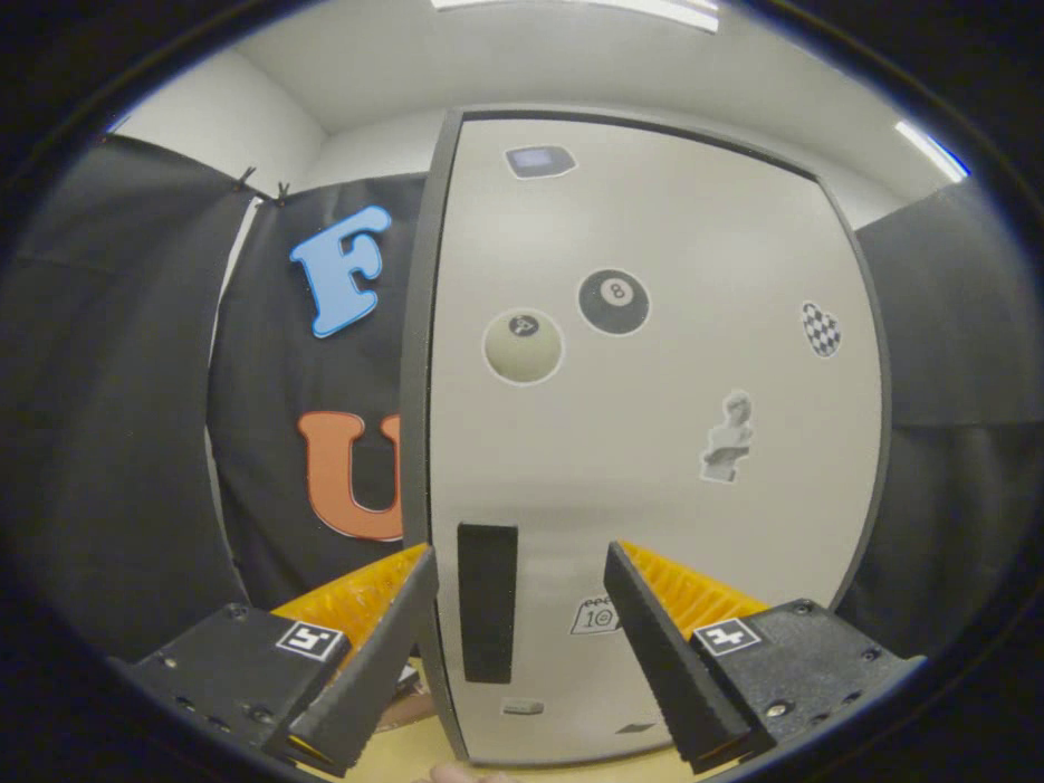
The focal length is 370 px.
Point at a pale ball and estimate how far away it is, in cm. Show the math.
Position in the image: (524, 345)
Opposite edges: (484, 347), (562, 347)
Size in the image = 562 − 484 = 78 px
Real size ≈ 4.2 cm
Distance = focal length × real size / size in the image = 370 × 4.2 / 78 = 19.9 cm
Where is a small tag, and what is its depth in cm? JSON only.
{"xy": [597, 618], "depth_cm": 19.2}
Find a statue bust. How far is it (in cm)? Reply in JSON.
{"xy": [729, 437], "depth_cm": 19.4}
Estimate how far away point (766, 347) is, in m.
0.20
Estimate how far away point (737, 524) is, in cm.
19.4
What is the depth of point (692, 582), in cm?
9.8
